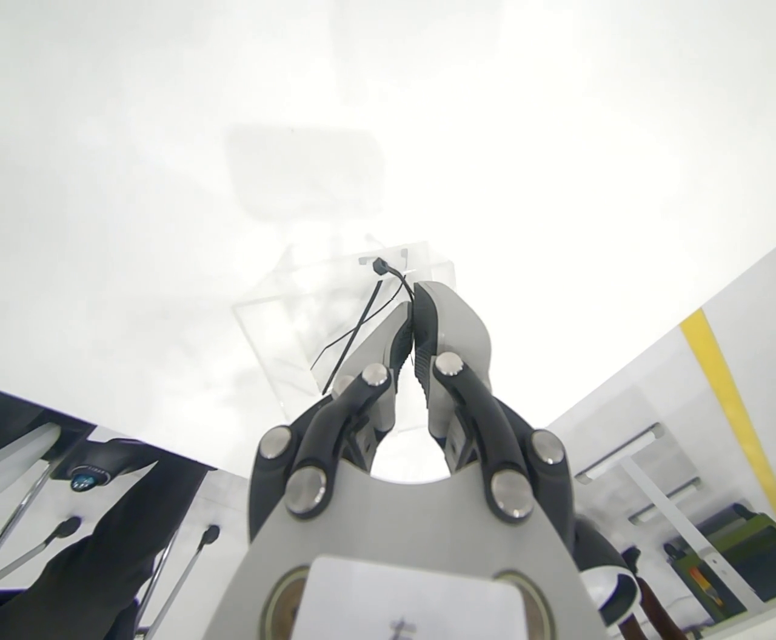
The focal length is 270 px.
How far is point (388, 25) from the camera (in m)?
0.11
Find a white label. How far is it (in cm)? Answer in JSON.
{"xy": [351, 599], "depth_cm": 4.5}
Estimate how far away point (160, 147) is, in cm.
11.8
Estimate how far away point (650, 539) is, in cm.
188.6
